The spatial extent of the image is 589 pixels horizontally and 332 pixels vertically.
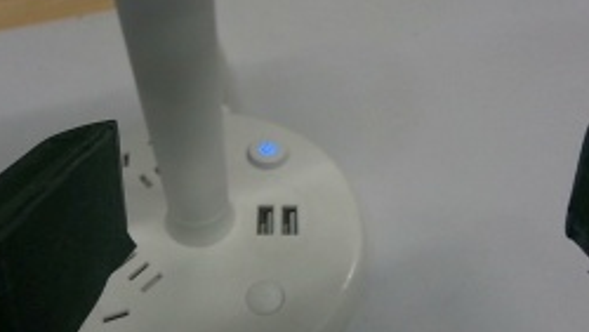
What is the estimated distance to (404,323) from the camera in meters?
0.194

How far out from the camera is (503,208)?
0.759 ft

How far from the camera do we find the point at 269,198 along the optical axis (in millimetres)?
191

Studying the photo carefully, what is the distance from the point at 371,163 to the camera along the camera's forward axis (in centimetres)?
24.5

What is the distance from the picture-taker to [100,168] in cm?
8.5

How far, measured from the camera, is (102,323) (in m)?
0.157

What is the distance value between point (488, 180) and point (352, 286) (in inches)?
4.17

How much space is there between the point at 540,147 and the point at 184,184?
0.622ft

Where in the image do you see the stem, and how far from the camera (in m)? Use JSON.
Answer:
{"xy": [184, 116], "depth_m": 0.136}

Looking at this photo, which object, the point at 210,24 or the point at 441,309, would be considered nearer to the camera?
the point at 210,24

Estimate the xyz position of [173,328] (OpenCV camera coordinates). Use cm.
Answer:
(-3.6, 4.9, 15.8)

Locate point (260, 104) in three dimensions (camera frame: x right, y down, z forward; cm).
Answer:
(-1.8, -3.3, 26.9)

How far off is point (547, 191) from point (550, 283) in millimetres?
50

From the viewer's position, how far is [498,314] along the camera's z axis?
0.649 ft

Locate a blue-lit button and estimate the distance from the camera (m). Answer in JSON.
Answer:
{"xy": [267, 154], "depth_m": 0.203}

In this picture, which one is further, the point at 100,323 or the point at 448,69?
the point at 448,69

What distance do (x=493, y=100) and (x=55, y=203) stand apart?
0.845 ft

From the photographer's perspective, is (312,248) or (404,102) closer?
(312,248)

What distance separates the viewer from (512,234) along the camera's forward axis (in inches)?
8.76
